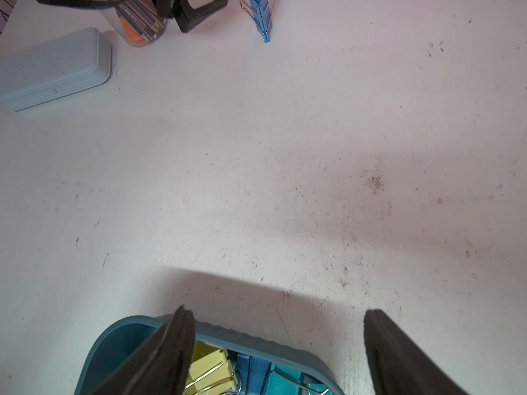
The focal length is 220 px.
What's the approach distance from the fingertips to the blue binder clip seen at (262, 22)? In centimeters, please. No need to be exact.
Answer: Approx. 32 centimeters
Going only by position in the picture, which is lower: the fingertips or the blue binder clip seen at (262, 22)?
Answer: The fingertips
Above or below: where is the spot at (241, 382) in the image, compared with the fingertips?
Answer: Below
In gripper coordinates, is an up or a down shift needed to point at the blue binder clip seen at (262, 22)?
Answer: Up
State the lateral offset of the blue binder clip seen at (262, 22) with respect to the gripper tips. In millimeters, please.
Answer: Left by 34 millimeters
